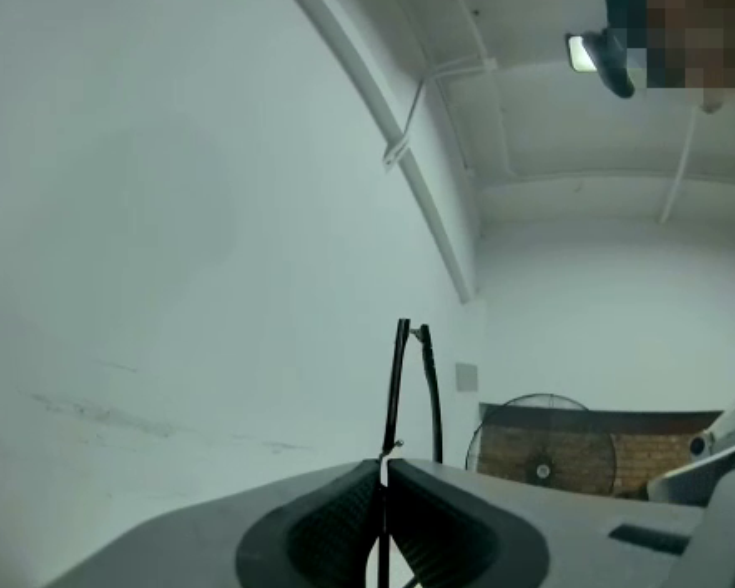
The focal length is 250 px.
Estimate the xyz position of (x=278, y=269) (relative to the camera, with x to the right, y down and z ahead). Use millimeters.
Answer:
(-179, -51, 499)

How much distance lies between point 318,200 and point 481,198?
2061 millimetres

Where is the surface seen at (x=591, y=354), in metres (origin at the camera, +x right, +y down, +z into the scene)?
(1.480, 0.346, 1.278)

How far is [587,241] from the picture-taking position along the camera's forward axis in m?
1.712

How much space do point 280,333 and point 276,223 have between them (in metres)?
0.224

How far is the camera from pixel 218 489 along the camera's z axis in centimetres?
31.9

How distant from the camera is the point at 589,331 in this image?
1360 millimetres

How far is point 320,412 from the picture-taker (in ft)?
1.805

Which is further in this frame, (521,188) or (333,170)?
(521,188)

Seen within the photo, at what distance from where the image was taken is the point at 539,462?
48.07 inches

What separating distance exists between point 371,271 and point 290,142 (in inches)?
16.65

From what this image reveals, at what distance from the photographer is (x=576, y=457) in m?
1.113

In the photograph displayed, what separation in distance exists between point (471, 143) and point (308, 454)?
2289 millimetres

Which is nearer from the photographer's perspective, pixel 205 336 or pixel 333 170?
pixel 205 336

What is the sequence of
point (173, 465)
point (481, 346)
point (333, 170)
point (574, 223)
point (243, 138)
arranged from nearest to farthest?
point (173, 465) < point (243, 138) < point (333, 170) < point (481, 346) < point (574, 223)

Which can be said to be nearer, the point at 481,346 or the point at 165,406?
the point at 165,406

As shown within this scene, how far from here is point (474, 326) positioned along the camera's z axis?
175.1 centimetres

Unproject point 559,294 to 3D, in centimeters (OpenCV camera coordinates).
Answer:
(143.7, -4.0, 161.1)

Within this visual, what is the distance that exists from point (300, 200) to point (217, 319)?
1.060 feet

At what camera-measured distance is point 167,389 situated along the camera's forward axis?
0.299 metres

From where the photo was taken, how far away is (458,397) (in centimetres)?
158.0

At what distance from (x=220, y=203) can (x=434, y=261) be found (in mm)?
1100

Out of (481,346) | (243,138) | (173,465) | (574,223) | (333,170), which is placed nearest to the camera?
(173,465)
